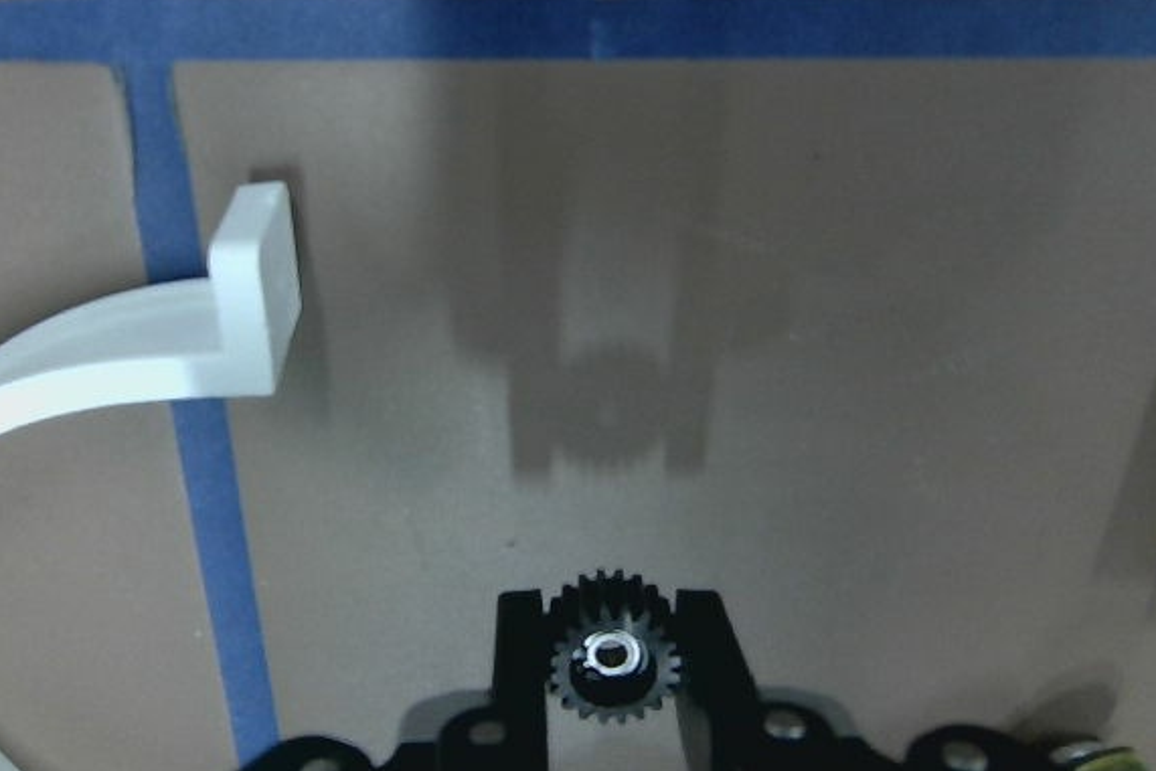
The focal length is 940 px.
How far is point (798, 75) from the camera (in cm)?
14.9
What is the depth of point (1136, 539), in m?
0.188
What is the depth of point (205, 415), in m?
0.172
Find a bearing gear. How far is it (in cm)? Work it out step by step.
Pixel: (618, 662)
Edges: (555, 646), (675, 646)
Apparent size = 675 - 555 = 120 px
Physical size ≈ 1.7 cm
Distance from the camera = focal length * physical size / apparent size = 940 * 1.7 / 120 = 13.3 cm
